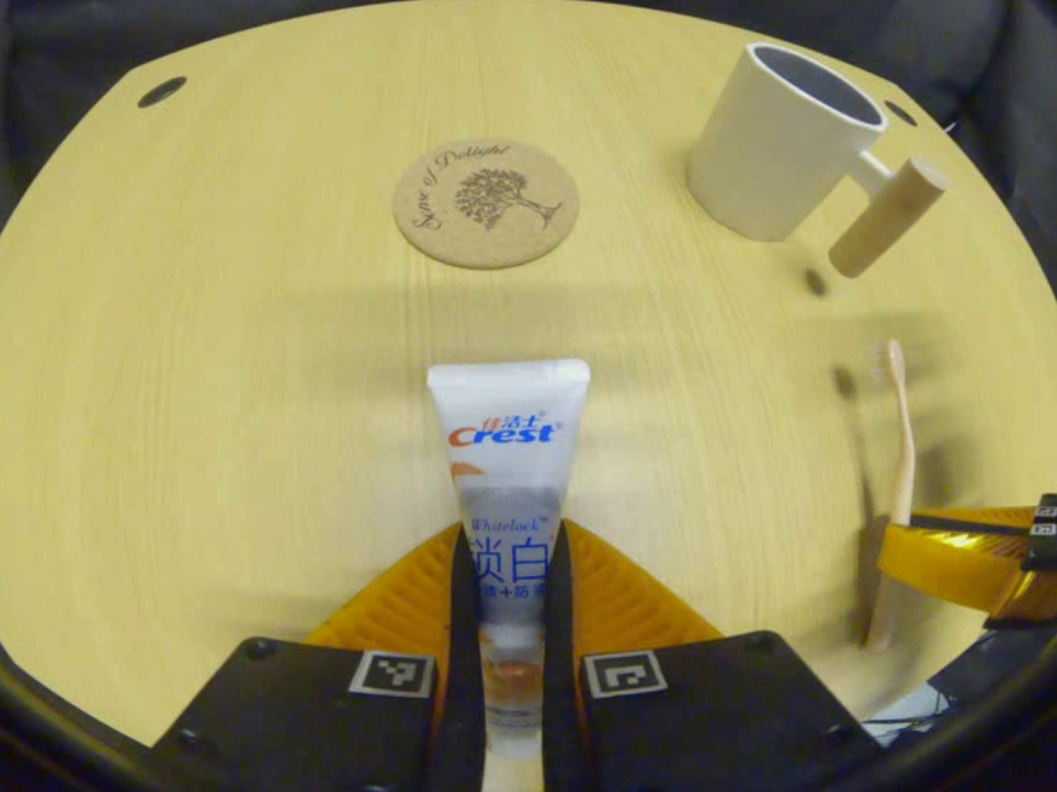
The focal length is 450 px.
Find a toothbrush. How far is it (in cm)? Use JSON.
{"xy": [893, 347], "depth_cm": 16.7}
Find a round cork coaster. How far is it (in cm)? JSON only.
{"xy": [484, 198], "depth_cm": 23.6}
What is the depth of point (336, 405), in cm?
18.9
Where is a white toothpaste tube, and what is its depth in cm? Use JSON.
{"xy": [508, 403], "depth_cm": 11.6}
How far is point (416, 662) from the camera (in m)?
0.065
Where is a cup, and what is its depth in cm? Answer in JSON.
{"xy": [792, 127], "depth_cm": 16.4}
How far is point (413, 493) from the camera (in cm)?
17.6
